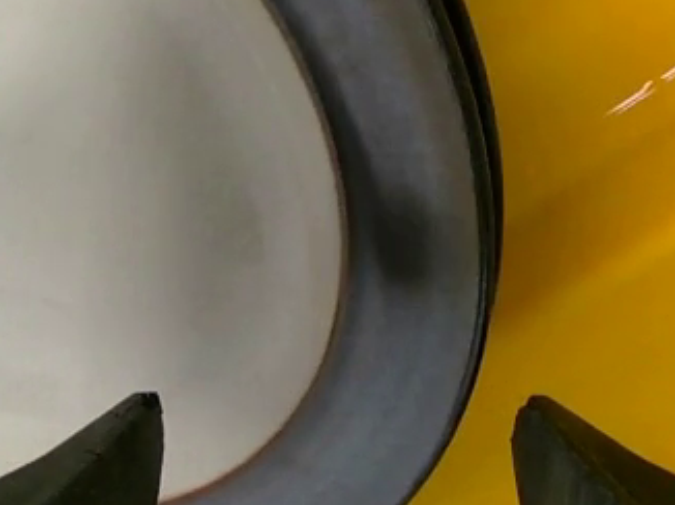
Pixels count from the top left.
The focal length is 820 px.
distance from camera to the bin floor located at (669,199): 6.5 inches
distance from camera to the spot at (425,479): 6.2 inches
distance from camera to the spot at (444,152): 4.8 inches
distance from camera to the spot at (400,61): 4.7 inches
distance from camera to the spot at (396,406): 6.0 inches
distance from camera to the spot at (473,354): 5.5 inches
